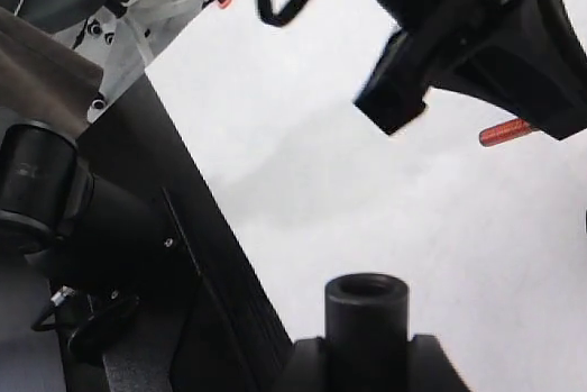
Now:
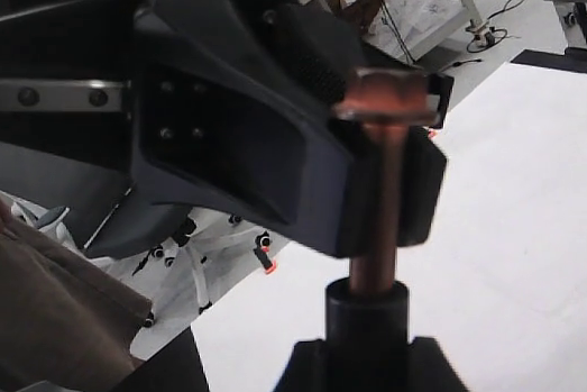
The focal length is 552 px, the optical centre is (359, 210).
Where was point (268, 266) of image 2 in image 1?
[223, 0]
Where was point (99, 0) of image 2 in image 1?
moved
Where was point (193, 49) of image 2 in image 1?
moved
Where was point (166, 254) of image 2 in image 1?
[104, 29]
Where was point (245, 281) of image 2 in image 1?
[198, 19]
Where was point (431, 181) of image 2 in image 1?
moved
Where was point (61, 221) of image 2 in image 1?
out of view
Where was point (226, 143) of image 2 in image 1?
moved
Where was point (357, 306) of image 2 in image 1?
moved
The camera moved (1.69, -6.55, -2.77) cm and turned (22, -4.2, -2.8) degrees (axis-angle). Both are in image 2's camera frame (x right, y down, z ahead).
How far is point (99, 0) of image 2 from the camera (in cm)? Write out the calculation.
Match in image 1: it moved, so can't triangulate
Estimated depth ≈ 14.8 cm
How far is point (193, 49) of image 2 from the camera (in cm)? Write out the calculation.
Match in image 1: it moved, so can't triangulate
Estimated depth ≈ 11.5 cm
